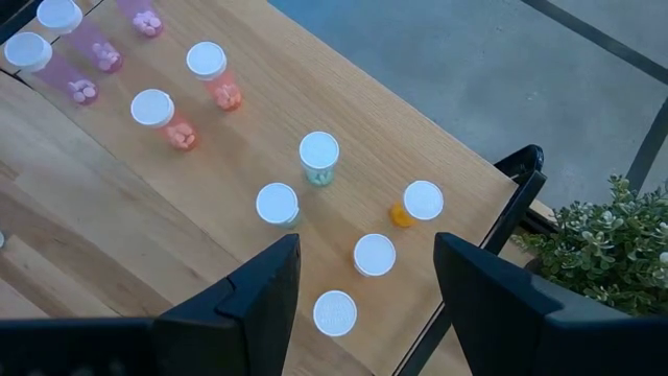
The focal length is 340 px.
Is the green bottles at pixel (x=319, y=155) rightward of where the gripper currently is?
no
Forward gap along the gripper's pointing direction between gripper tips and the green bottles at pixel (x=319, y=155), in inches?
4.8
